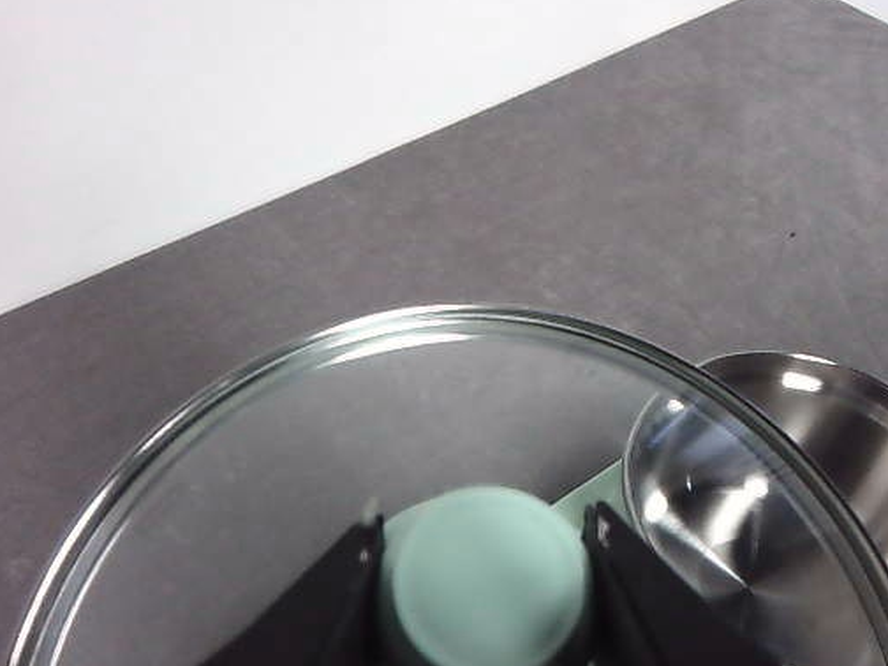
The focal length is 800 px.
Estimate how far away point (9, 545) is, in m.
0.46
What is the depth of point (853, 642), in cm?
14.5
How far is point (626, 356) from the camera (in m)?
0.18
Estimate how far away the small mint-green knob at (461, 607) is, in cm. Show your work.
True size: about 2.7 cm
Edge pixels: (379, 607), (587, 607)
Apparent size = 587 - 379 = 208 px
Distance = focal length * true size / apparent size = 800 * 2.7 / 208 = 10.4 cm
